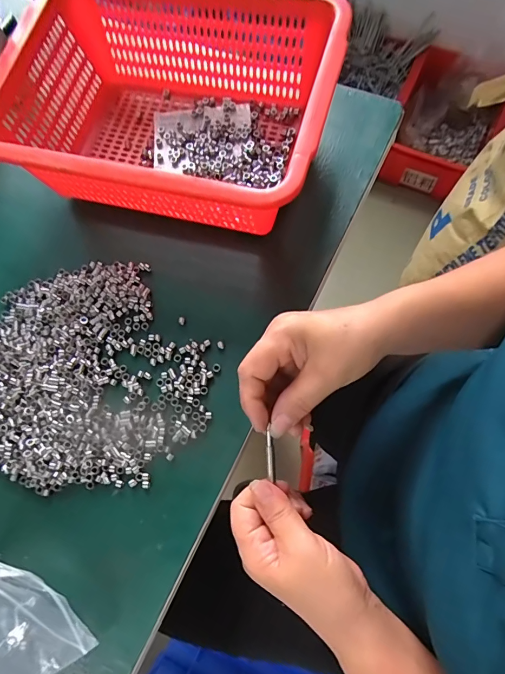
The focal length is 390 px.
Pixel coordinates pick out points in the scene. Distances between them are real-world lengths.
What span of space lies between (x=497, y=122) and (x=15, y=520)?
68.30 inches

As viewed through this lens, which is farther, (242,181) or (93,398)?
(242,181)

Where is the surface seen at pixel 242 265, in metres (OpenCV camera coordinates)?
(-0.010, -0.070, 0.403)

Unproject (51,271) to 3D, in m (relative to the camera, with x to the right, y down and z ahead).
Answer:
(-0.213, -0.067, 0.422)

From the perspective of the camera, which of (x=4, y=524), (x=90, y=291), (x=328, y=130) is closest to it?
(x=4, y=524)

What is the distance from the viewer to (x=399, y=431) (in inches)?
15.02

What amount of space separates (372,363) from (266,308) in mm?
137

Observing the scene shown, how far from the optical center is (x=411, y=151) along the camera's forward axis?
1261 mm

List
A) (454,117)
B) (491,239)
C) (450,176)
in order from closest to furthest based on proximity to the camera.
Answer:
(491,239) → (450,176) → (454,117)

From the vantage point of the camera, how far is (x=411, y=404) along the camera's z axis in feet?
1.316

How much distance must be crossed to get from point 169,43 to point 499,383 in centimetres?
47.1

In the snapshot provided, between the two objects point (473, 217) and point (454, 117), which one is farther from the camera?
point (454, 117)

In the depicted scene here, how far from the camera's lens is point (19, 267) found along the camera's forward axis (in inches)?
16.94

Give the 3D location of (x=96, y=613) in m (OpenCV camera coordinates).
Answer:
(-0.128, 0.227, 0.297)

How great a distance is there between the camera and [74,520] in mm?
327

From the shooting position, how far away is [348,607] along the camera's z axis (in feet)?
0.793

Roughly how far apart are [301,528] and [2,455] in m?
0.278

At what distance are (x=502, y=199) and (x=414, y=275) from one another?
1.131ft

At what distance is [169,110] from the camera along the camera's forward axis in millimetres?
485

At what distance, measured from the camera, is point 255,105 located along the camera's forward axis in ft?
1.539

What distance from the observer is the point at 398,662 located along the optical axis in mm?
242

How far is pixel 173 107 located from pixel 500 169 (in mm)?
657

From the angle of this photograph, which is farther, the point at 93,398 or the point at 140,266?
the point at 140,266
